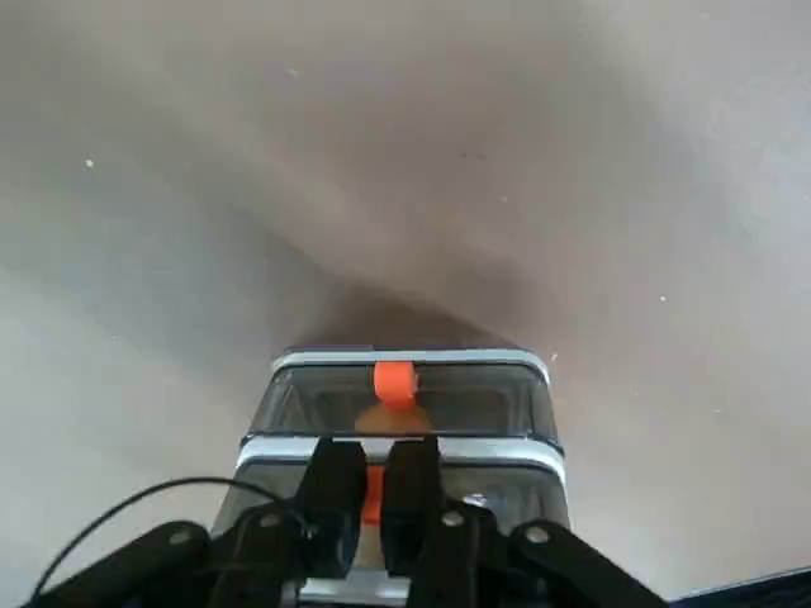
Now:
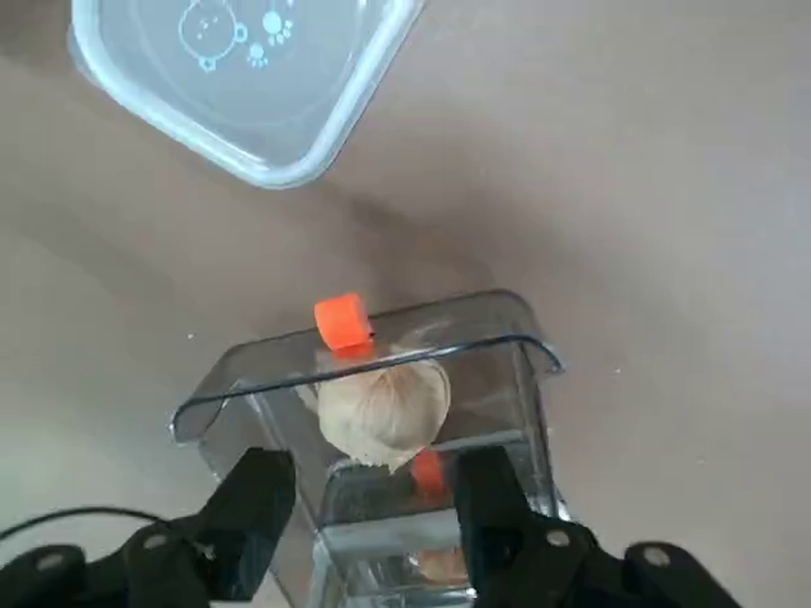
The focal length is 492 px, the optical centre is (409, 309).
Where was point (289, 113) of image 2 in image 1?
out of view
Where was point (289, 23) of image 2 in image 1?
out of view
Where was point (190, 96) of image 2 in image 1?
out of view
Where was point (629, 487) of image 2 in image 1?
[628, 430]
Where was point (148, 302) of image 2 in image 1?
[20, 98]
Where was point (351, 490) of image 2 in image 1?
[297, 394]
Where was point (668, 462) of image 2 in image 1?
[683, 411]
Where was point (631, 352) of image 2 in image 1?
[688, 276]
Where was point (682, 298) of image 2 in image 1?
[784, 213]
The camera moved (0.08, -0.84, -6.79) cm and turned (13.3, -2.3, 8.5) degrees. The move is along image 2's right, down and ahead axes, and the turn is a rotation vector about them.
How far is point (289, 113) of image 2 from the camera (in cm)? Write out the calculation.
Match in image 1: out of view, so can't triangulate
Depth by eye ≈ 20.7 cm
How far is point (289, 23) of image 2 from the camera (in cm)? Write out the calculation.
Match in image 1: out of view, so can't triangulate
Depth by eye ≈ 19.2 cm
